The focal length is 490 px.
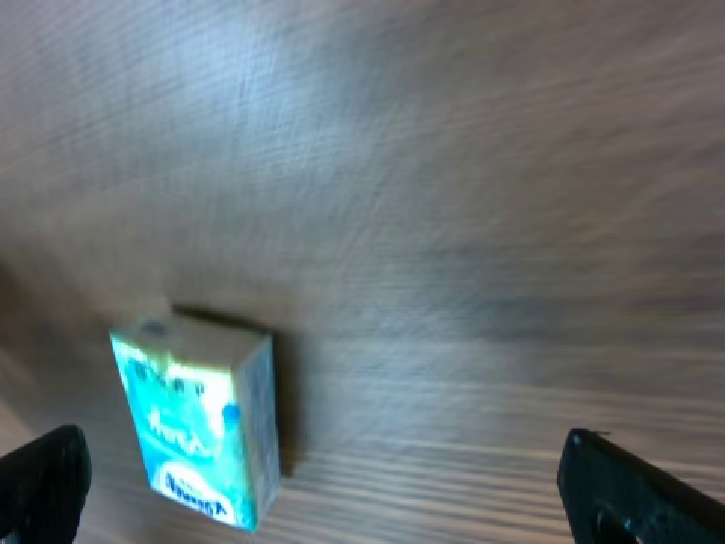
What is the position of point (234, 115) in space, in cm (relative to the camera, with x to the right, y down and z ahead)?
(-3.6, -4.4, 13.4)

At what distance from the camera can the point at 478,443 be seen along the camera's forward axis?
0.14 m

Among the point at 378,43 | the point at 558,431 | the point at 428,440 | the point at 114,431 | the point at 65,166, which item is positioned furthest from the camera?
the point at 114,431

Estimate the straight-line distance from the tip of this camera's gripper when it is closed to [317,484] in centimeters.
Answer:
10.2

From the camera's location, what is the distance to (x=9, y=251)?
0.21 m

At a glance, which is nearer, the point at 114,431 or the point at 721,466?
the point at 721,466

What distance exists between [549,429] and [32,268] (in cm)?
22.0

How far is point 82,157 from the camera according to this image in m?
0.17

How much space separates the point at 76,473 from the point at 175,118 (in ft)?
0.33

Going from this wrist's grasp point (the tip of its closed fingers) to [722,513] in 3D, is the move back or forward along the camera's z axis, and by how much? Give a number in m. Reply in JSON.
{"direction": "back", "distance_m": 0.028}

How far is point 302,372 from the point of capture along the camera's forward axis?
6.44 inches

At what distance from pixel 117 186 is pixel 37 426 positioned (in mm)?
204

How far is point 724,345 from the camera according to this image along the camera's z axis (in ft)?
0.35

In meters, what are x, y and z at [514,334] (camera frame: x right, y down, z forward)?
(0.038, 0.016, 0.126)

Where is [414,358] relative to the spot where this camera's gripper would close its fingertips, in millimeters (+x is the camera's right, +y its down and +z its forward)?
(22, -10, 47)

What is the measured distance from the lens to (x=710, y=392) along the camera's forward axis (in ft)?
0.37

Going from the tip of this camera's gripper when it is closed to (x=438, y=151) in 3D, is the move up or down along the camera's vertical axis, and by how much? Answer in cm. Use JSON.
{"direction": "up", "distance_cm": 6.2}

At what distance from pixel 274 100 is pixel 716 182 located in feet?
0.32

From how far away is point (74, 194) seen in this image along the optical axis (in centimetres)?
17.8

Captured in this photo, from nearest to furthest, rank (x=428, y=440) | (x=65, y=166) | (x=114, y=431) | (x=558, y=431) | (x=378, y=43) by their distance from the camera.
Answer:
(x=378, y=43)
(x=558, y=431)
(x=428, y=440)
(x=65, y=166)
(x=114, y=431)

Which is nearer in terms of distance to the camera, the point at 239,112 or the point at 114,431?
the point at 239,112

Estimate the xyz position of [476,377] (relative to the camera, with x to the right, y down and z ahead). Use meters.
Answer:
(0.031, 0.029, 0.136)

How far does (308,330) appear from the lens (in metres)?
0.15

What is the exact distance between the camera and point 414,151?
118 mm

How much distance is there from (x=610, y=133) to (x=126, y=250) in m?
0.16

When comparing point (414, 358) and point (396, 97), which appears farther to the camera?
point (414, 358)

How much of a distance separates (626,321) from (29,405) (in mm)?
311
